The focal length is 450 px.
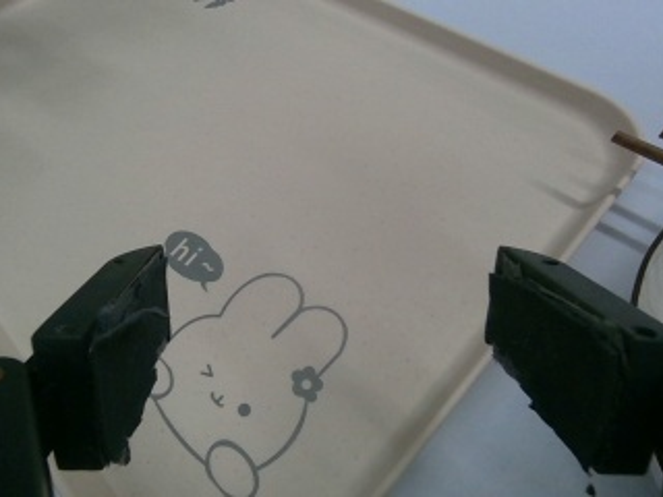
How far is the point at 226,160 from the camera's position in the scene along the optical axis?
22.2 cm

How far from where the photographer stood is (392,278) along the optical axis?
187mm

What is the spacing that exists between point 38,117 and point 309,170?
163mm

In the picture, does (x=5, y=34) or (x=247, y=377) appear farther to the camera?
(x=5, y=34)

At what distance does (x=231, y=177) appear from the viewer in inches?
8.49

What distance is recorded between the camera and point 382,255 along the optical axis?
0.19 m

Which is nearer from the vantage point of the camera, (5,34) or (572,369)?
(572,369)

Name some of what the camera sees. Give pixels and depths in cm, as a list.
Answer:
- tray [162, 133]: 23.3 cm

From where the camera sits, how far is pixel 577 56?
0.26m

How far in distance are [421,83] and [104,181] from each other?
6.79 inches

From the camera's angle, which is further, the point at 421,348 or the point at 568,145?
the point at 568,145

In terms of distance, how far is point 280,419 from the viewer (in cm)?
15.8

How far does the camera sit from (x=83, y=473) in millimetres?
144

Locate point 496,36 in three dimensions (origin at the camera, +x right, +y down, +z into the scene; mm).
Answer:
(94, -122, 267)

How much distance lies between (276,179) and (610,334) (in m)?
0.17

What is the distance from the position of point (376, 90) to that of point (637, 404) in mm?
206

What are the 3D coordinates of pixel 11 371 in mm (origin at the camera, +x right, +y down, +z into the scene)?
(-46, 18, 61)

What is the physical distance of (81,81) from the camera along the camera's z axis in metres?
0.26
